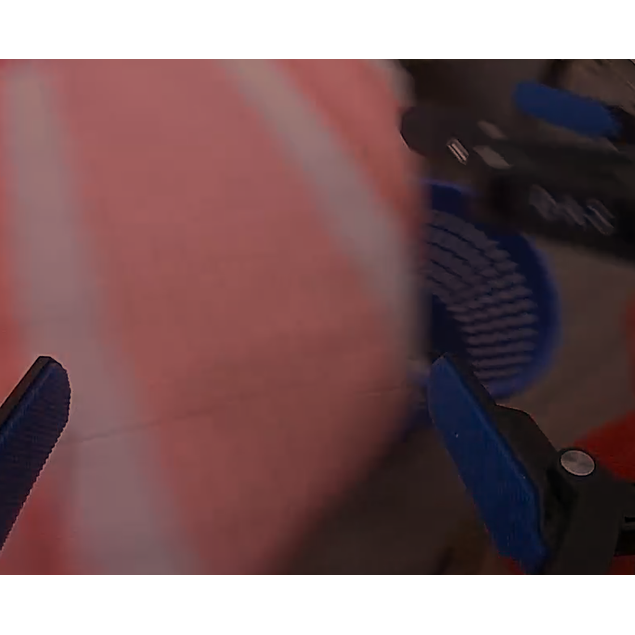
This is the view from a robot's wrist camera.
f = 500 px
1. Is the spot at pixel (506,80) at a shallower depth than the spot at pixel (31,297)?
no
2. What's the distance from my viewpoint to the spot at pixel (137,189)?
6.6 inches
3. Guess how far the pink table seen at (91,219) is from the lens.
6.2 inches
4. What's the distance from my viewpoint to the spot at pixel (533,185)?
4.6 inches
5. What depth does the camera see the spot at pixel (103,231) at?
6.1 inches
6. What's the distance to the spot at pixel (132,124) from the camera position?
7.3 inches
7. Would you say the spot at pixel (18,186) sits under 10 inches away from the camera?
yes
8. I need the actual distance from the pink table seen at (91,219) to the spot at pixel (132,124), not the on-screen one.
2.1 inches
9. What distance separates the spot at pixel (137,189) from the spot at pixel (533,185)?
5.3 inches
